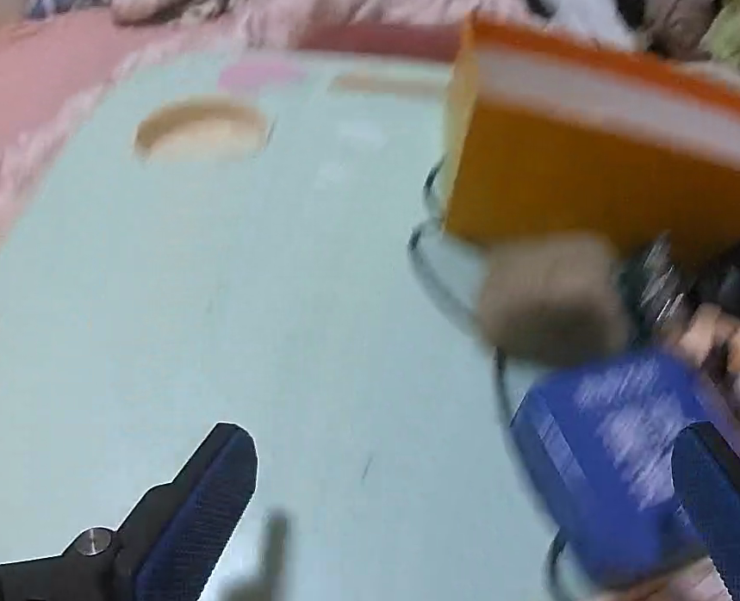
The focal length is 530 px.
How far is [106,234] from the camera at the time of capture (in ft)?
0.677

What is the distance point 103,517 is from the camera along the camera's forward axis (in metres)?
0.127

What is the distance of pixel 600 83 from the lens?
0.868ft

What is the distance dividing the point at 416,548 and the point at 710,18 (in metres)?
1.338

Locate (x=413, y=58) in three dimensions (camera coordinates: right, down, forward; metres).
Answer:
(0.029, -0.185, 0.375)

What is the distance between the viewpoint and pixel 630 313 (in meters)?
0.164

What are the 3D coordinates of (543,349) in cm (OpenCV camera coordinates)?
(5.6, 1.6, 16.6)

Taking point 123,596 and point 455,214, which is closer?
point 123,596

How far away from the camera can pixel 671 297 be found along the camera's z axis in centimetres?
15.9

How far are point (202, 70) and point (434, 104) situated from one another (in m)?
0.160

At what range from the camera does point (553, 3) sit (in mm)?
948

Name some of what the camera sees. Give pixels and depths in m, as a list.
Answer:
- orange box [637,176]: 0.182 m
- blue box [620,469]: 0.125 m
- beige-grey block [551,297]: 0.158 m

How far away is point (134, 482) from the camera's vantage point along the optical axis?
136 mm

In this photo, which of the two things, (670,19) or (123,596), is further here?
(670,19)

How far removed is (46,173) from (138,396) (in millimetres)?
152

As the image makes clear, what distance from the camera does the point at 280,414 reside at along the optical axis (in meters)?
0.157

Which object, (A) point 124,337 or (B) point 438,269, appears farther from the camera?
(B) point 438,269

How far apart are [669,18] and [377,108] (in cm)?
113.9
